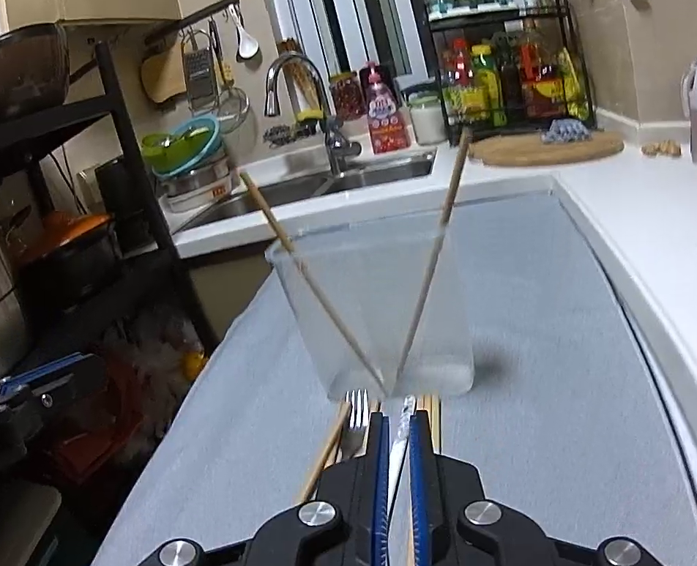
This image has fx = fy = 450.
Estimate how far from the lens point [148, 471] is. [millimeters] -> 383
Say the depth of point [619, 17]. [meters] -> 0.674
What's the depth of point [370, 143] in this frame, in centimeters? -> 135.0
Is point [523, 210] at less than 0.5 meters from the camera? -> No.
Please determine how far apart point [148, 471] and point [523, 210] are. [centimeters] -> 65.5
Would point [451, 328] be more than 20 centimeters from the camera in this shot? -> Yes.
